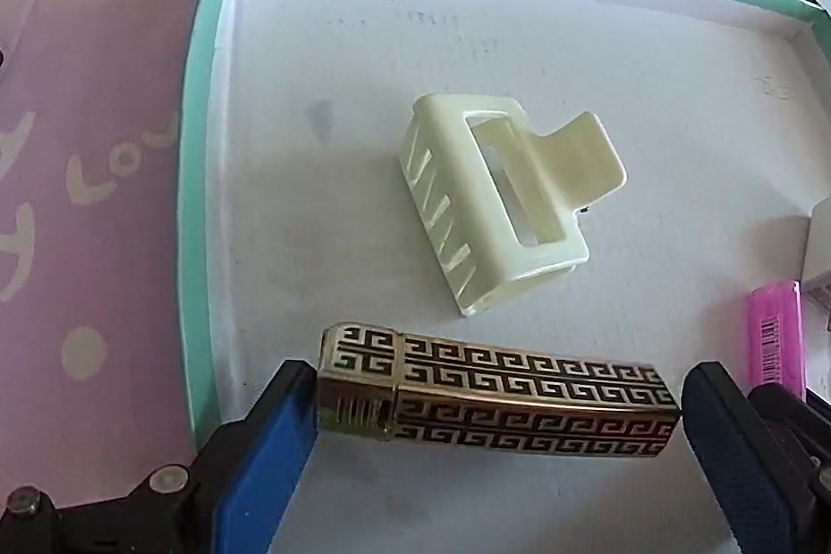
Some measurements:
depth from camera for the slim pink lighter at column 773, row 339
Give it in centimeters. Looks like 16.6 cm.
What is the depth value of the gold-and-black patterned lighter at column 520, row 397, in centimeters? Looks like 10.7 cm.
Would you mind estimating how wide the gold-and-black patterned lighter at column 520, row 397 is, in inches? 0.9 in or so.
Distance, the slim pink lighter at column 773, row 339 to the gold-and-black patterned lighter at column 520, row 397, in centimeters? 10.6 cm
